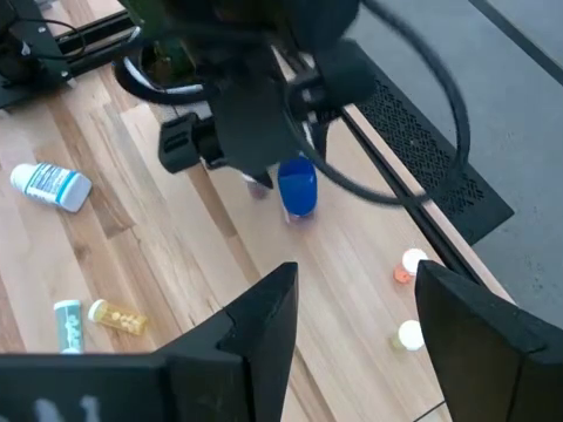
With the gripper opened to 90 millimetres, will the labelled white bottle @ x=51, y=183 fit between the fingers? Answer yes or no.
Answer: Yes
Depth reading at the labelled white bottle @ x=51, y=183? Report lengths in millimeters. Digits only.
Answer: 489
